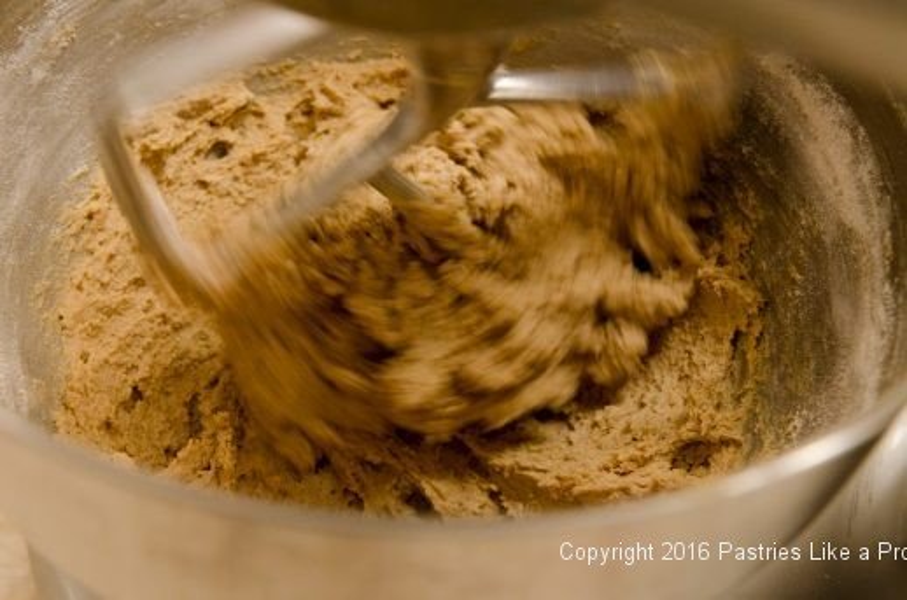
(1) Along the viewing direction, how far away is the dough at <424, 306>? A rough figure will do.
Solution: 42 cm
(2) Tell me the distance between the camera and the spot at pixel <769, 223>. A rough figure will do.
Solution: 43 cm
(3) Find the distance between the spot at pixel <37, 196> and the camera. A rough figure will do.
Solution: 43 cm
